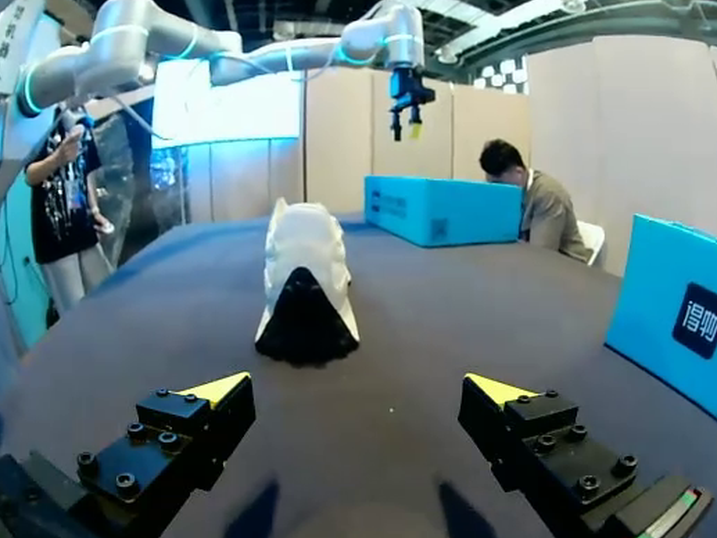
In terms of distance to the camera, which is greater: pixel (447,271) or pixel (290,476)?
a: pixel (447,271)
b: pixel (290,476)
a

Does pixel (334,78) lie farther from the camera than pixel (508,76)?
a: No
b: Yes
a

Which is farther from the spot the photo was taken from, pixel (513,176) or pixel (504,57)?
a: pixel (504,57)
b: pixel (513,176)
a

Depth estimate for pixel (472,86), please.
a: 0.73m
b: 1.29m
c: 2.27m
d: 0.42m
c

